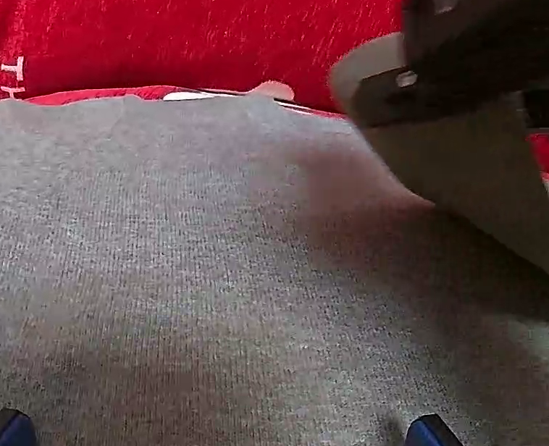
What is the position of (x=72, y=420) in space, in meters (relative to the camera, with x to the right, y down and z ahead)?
(-0.052, 0.051, 0.099)

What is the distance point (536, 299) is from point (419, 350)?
82 mm

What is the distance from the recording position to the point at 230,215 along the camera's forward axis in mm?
195

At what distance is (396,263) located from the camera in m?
0.19

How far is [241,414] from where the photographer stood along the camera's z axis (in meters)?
0.11

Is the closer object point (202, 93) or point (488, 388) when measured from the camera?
point (488, 388)

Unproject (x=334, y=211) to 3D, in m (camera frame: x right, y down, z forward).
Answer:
(0.029, -0.006, 0.214)

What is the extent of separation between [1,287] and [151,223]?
6.7cm

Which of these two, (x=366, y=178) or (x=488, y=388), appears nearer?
(x=488, y=388)

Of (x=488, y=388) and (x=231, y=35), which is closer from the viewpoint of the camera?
(x=488, y=388)

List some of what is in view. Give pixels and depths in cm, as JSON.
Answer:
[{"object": "small grey knitted sweater", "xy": [216, 301], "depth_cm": 14.6}]

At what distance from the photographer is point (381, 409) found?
0.405 feet

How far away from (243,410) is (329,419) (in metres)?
0.03

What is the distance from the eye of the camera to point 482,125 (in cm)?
12.6

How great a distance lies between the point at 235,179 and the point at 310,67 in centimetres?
19.7

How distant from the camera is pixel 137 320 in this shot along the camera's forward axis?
0.430 feet

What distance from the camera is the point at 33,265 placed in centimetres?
14.0

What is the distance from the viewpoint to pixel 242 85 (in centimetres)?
39.2
